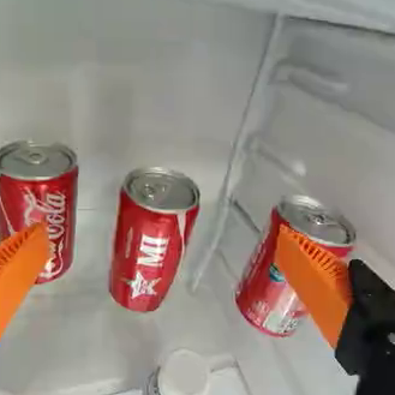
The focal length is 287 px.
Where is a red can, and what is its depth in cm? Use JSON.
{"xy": [154, 243], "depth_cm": 19.1}
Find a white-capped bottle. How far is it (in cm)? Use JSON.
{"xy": [184, 383], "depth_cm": 22.0}
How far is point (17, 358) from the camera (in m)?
0.327
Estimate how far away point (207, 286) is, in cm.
44.7
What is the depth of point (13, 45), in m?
0.240
